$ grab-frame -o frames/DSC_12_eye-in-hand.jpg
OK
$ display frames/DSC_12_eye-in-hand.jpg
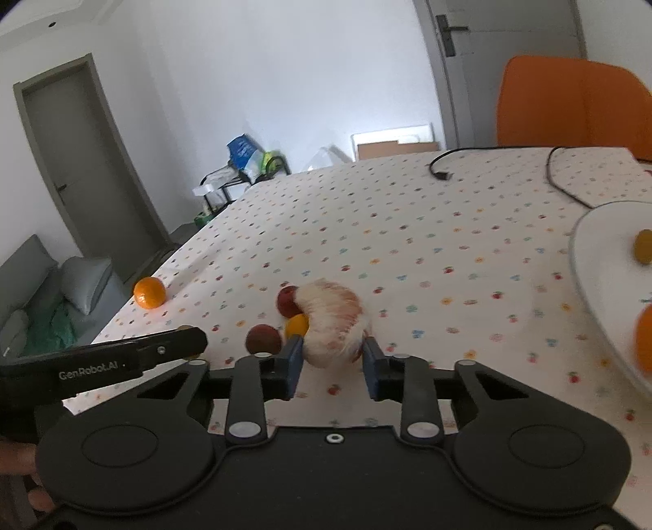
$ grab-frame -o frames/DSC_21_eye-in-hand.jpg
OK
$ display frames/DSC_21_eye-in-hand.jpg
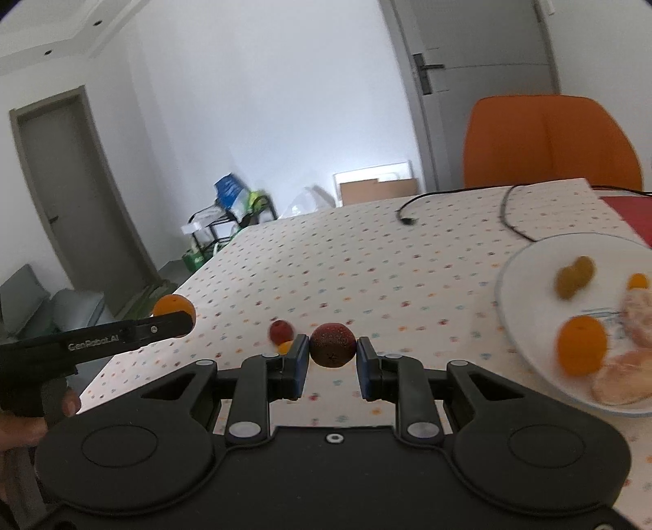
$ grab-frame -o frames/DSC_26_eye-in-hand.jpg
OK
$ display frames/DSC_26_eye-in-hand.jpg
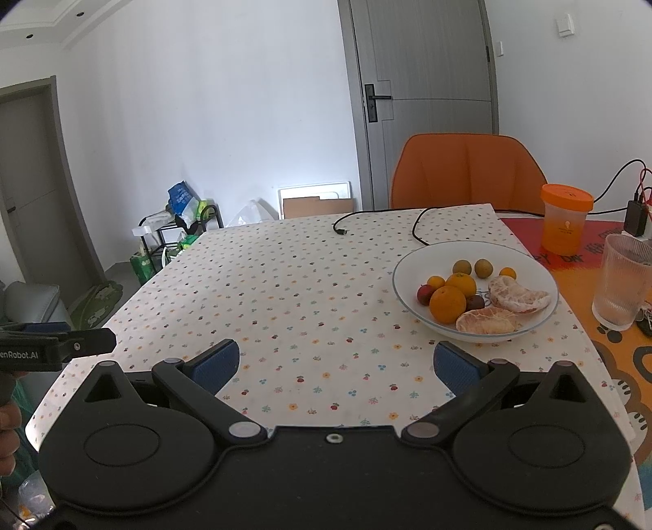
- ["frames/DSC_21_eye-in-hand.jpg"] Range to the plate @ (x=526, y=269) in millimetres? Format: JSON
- {"answer_mm": 230}
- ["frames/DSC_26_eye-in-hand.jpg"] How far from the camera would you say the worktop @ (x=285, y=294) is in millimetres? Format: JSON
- {"answer_mm": 430}
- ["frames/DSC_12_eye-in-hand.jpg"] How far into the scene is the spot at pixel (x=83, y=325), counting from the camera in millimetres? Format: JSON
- {"answer_mm": 1174}
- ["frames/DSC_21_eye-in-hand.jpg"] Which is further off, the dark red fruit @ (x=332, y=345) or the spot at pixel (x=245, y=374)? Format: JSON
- {"answer": "dark red fruit @ (x=332, y=345)"}
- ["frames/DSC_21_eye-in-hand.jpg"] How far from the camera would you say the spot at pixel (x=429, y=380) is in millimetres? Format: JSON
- {"answer_mm": 86}
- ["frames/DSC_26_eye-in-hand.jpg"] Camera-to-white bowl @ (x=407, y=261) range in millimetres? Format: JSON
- {"answer_mm": 393}
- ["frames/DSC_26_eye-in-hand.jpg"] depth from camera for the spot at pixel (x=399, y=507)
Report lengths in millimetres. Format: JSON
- {"answer_mm": 36}
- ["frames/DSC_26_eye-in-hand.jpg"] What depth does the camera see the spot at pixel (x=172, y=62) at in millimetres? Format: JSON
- {"answer_mm": 1512}
